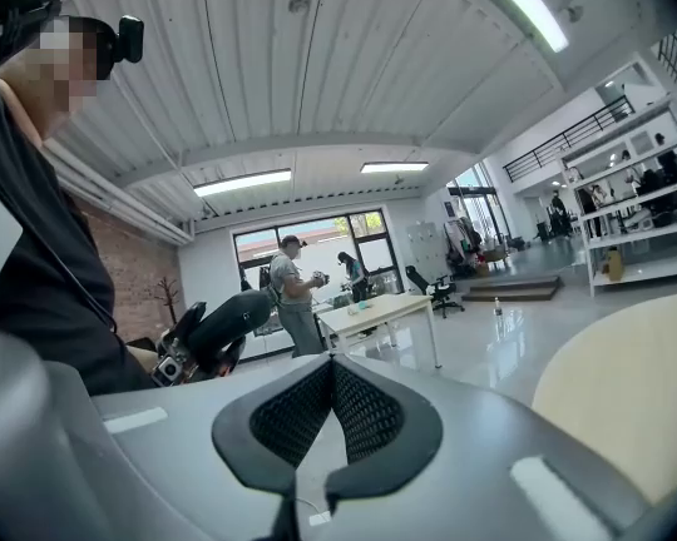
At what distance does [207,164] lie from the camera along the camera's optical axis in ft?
5.545

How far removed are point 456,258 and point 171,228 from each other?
5966 millimetres

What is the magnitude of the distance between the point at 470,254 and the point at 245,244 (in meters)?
5.420

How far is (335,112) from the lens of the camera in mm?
1706

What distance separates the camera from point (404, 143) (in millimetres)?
2353

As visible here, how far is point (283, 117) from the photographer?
1.599 metres

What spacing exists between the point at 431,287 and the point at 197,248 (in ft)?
15.219

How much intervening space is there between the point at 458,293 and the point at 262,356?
4.427 meters

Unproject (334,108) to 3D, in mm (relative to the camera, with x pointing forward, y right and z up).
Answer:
(1647, -35, 1748)

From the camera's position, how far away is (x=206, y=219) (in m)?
3.232

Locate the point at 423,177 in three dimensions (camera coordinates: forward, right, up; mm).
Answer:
(3940, 1994, 2173)

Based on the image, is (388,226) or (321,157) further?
(388,226)

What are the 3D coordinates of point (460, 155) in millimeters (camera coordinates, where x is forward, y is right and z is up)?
(3124, 2525, 2329)

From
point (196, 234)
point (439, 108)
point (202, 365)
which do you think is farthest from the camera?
point (196, 234)

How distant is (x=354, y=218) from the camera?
173.49 inches

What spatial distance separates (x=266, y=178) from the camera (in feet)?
6.761

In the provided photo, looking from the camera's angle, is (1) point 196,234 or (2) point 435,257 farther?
(2) point 435,257

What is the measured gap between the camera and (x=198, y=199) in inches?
98.50

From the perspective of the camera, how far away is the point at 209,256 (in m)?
3.315

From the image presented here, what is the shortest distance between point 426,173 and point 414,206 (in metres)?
0.963

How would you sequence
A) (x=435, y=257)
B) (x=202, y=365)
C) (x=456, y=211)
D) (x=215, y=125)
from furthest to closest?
(x=456, y=211), (x=435, y=257), (x=215, y=125), (x=202, y=365)

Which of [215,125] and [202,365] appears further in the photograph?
[215,125]

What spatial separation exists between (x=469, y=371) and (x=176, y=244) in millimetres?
4928
